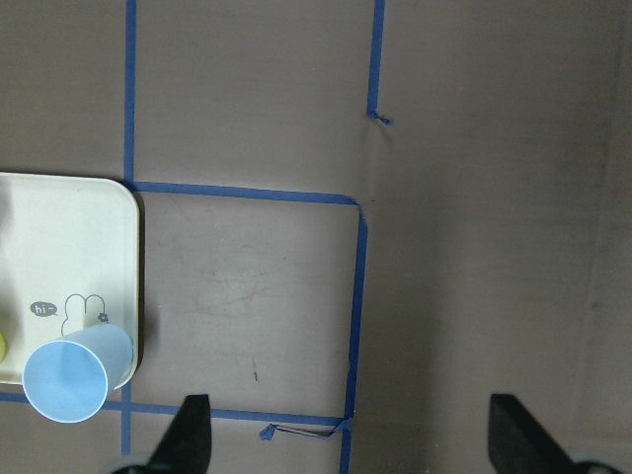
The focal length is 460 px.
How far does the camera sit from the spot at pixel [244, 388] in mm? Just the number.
492
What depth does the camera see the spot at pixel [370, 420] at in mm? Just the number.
495
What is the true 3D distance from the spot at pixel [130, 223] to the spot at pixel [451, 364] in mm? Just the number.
365
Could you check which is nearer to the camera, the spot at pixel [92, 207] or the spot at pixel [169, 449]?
spot at pixel [169, 449]
